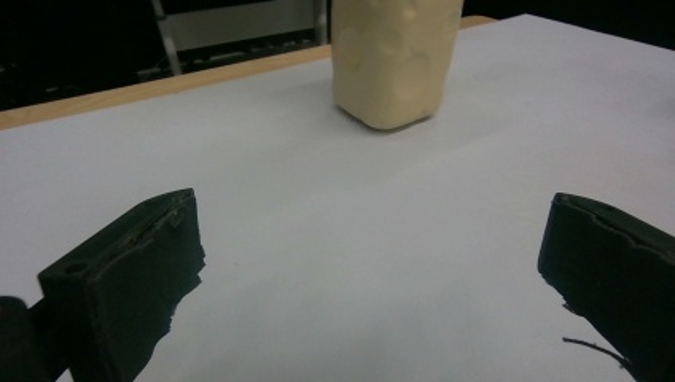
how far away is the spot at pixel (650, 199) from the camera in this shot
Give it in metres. 0.239
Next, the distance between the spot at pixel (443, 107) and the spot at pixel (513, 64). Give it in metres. 0.163
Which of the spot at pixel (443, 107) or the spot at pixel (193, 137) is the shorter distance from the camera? spot at pixel (193, 137)
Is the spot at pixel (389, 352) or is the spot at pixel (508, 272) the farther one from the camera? spot at pixel (508, 272)
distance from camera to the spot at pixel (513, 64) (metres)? 0.427
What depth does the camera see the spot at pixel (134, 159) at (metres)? 0.269
